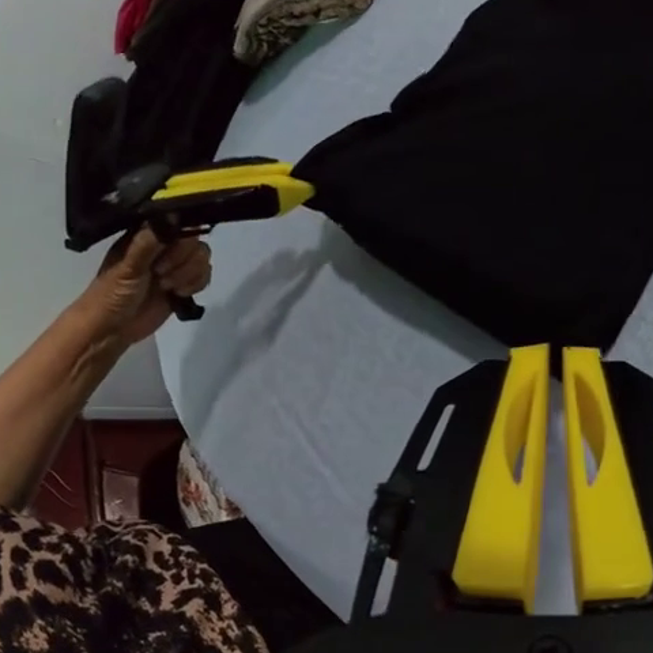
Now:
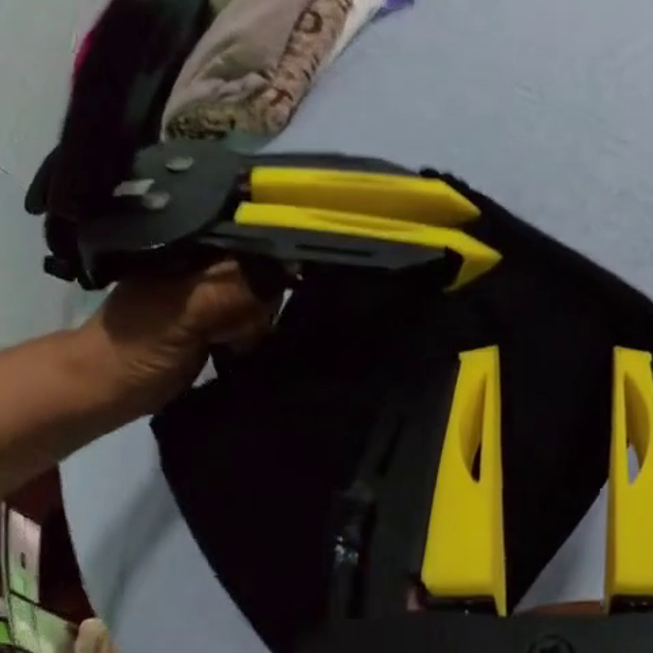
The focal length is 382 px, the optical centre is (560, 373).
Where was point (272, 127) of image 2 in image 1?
[359, 5]
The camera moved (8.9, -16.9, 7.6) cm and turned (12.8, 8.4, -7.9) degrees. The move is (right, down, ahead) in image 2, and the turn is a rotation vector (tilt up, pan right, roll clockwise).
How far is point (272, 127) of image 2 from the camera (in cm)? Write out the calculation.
In image 1: (359, 5)
Lens distortion: too large to triangulate
Depth by eye ≈ 34.2 cm
